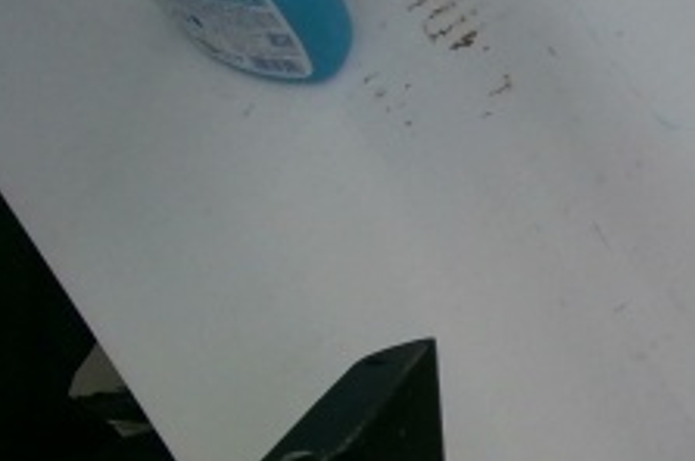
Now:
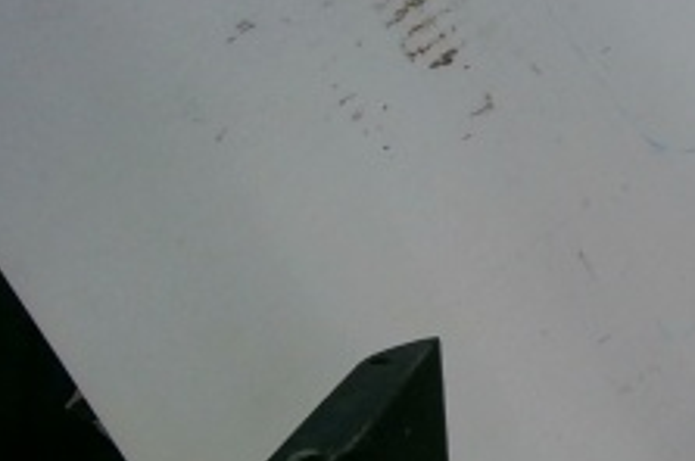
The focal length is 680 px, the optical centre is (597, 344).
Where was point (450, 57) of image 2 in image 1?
[470, 39]
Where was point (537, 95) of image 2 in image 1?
[554, 76]
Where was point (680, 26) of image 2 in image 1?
[690, 13]
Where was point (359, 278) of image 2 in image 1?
[382, 249]
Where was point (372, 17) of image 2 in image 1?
[394, 0]
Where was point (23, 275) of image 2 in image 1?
[52, 244]
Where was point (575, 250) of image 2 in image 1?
[590, 224]
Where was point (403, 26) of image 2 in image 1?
[424, 9]
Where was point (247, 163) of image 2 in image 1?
[273, 138]
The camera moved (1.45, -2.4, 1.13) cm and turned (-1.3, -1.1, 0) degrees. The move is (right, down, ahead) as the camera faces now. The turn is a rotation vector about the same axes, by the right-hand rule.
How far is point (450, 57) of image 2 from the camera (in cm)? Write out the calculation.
In image 1: (470, 39)
Lens distortion: small
With the camera's turn undone = (470, 39) rotated by (1.3, 1.1, 0) degrees = (482, 21)
Parallax in y = 21 - 57 = -36 px
Pixels from centre = 21 - 344 = -323 px
Depth = (focal length * move down - pixels from centre * move ahead) / parallax = (680 * (-2.4) - (-323) * 1.13) / (-36) = (-1632 - (-364.99)) / (-36) = -1267.01 / (-36) = 35.2 cm
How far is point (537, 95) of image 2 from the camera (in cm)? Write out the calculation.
In image 1: (554, 76)
Lens distortion: small
With the camera's turn undone = (554, 76) rotated by (1.3, 1.1, 0) degrees = (567, 58)
Parallax in y = 58 - 95 = -37 px
Pixels from centre = 58 - 344 = -286 px
Depth = (focal length * move down - pixels from centre * move ahead) / parallax = (680 * (-2.4) - (-286) * 1.13) / (-37) = (-1632 - (-323.18)) / (-37) = -1308.82 / (-37) = 35.4 cm
